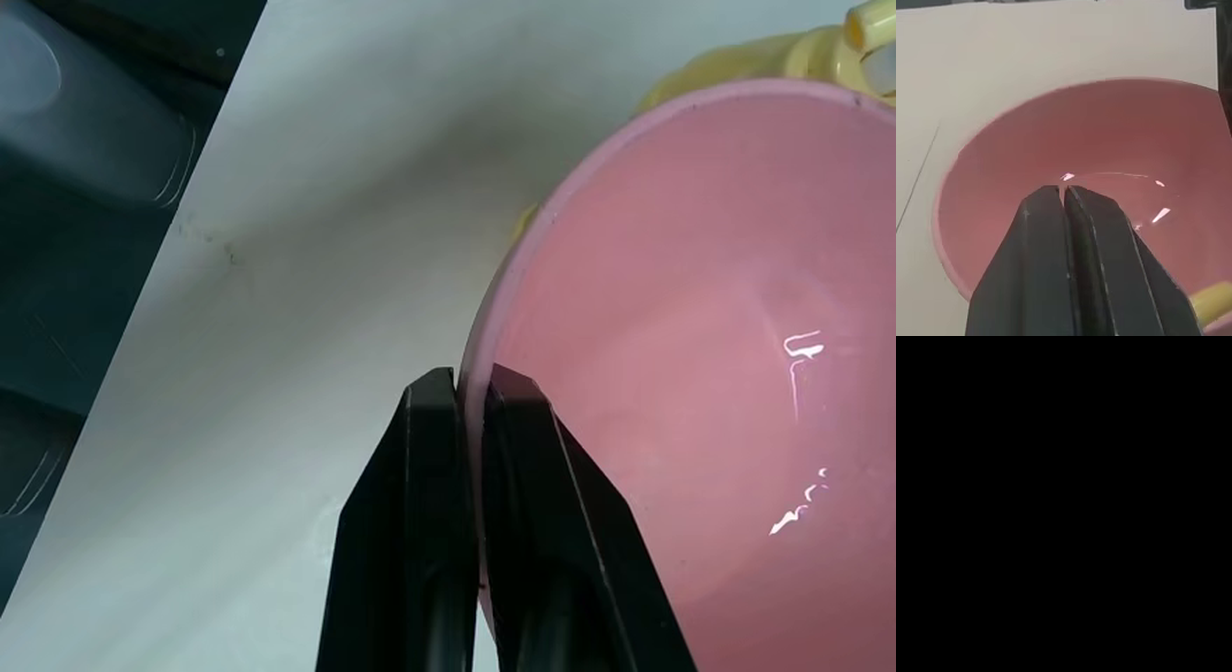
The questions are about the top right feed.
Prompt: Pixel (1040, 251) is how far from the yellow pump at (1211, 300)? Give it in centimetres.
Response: Approximately 5.8 cm

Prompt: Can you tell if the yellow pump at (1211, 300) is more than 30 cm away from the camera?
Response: No

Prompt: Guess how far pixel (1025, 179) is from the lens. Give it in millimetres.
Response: Approximately 214 mm

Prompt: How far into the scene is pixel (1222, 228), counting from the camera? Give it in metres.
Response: Approximately 0.184 m

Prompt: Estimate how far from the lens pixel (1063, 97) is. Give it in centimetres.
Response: Approximately 22.2 cm

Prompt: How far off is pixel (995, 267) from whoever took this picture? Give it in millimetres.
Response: Approximately 69 mm

